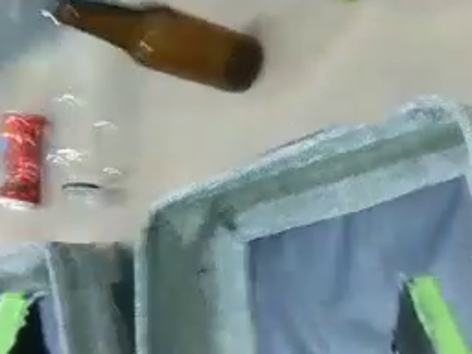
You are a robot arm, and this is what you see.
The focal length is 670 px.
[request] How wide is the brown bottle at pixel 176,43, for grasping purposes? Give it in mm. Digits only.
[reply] 48
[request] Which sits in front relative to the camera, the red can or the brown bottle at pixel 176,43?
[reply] brown bottle
